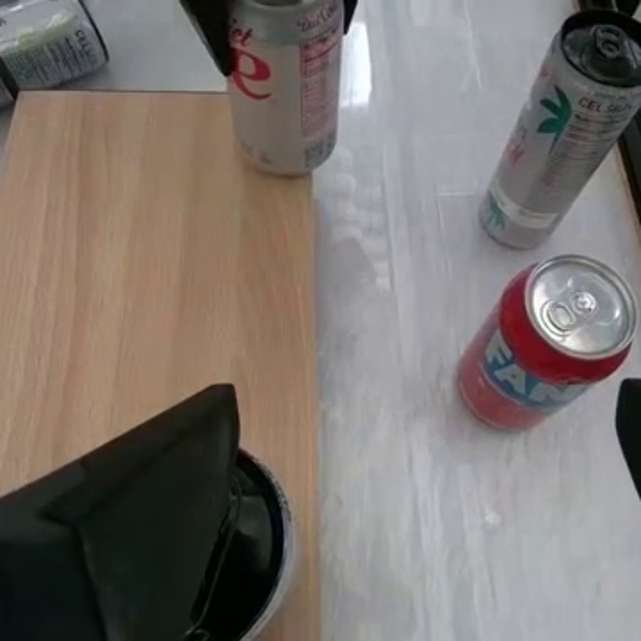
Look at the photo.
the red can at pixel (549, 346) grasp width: 6.1cm
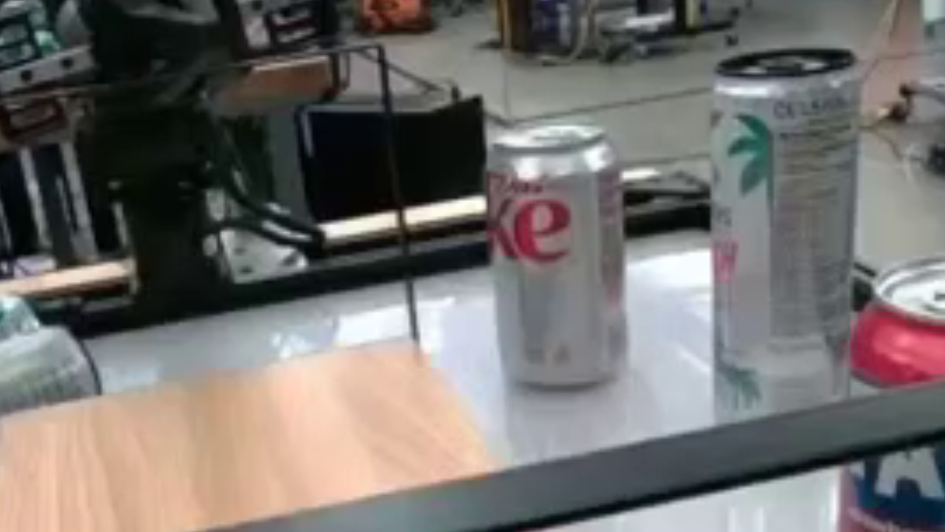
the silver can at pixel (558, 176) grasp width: 6.6cm
